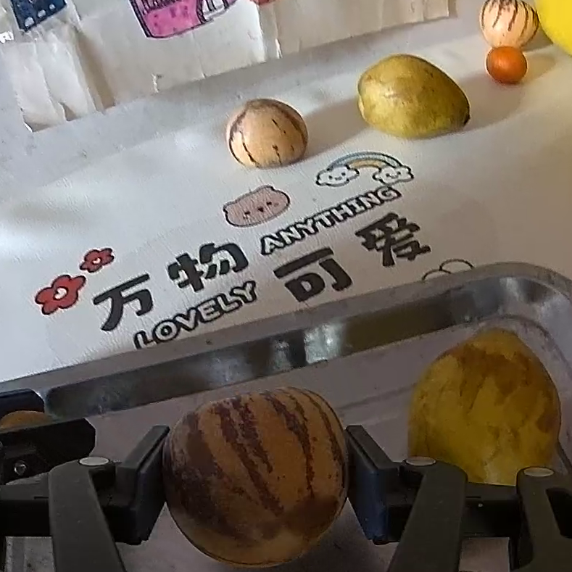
What width must the gripper clear to close on the striped fruit @ (x=253, y=468)?
A. 21 mm
B. 40 mm
B. 40 mm
Give the depth of the green fruit @ (x=406, y=95) relative to the camera.
A. 176 mm
B. 302 mm
B. 302 mm
Say the depth of the striped fruit @ (x=253, y=468).
A. 108 mm
B. 55 mm
A. 108 mm
